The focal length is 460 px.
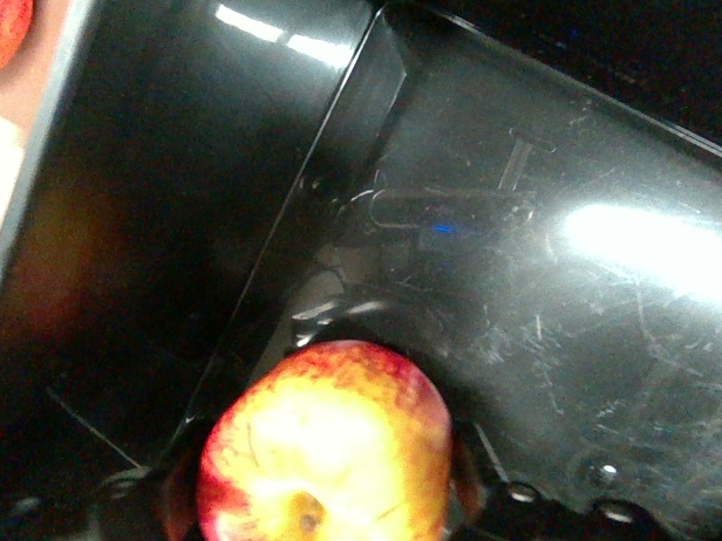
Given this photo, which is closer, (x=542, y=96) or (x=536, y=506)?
(x=536, y=506)

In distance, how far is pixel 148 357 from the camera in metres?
0.137

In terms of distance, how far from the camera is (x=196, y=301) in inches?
5.64

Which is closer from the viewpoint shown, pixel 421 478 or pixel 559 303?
pixel 421 478

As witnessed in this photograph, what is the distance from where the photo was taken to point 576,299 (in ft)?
0.487

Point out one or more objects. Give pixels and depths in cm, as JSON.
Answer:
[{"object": "glossy box floor", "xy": [546, 346], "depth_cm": 15.2}, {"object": "red-and-yellow apple", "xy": [326, 450], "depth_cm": 11.0}]

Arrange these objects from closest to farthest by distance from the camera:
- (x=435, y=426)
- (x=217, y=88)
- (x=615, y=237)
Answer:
1. (x=217, y=88)
2. (x=435, y=426)
3. (x=615, y=237)

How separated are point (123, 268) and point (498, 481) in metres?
0.105

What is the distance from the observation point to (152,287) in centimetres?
11.7

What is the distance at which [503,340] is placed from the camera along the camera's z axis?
6.10 inches

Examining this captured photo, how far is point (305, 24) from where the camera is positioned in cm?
11.3

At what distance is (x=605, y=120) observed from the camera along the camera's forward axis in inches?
5.50

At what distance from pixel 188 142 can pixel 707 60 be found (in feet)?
0.386

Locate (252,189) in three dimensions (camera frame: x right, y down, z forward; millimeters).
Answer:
(-32, -24, 136)

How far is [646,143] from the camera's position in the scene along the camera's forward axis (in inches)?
5.43

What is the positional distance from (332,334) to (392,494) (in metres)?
0.069

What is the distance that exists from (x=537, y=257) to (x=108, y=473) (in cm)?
16.0

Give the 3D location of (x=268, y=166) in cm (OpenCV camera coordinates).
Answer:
(-2.8, -3.1, 13.8)
